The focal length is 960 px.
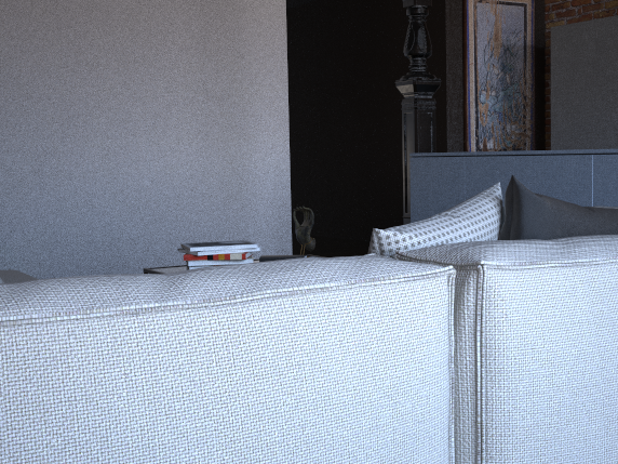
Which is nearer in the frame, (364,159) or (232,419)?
(232,419)

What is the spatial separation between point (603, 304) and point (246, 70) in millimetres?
5582

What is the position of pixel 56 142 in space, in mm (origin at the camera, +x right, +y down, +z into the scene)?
(-1682, -598, 6457)

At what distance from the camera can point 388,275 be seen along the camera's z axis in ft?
5.18

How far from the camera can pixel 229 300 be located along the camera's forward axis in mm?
1433

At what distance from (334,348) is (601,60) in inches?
241

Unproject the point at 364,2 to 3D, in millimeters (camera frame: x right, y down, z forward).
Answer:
(525, -2158, 9028)

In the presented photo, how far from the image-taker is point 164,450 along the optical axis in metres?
1.34

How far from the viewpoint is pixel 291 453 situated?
1.43 metres

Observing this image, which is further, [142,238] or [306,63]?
[306,63]

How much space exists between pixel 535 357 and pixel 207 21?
5.64 m

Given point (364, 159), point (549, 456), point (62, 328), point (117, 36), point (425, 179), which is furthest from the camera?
point (364, 159)

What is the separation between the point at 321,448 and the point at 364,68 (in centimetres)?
788

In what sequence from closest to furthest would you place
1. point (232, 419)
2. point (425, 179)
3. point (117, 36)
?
point (232, 419) → point (425, 179) → point (117, 36)

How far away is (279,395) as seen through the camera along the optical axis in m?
1.43

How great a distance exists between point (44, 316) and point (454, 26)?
714 centimetres

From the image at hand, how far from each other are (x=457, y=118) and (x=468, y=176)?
3.34 meters

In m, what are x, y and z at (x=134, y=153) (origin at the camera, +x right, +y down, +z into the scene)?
(-1.21, -0.55, 6.72)

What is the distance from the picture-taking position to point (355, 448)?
1492 millimetres

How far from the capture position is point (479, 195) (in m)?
2.20

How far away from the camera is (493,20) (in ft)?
26.8

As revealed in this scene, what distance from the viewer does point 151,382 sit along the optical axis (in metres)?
1.34

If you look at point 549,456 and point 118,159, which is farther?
point 118,159
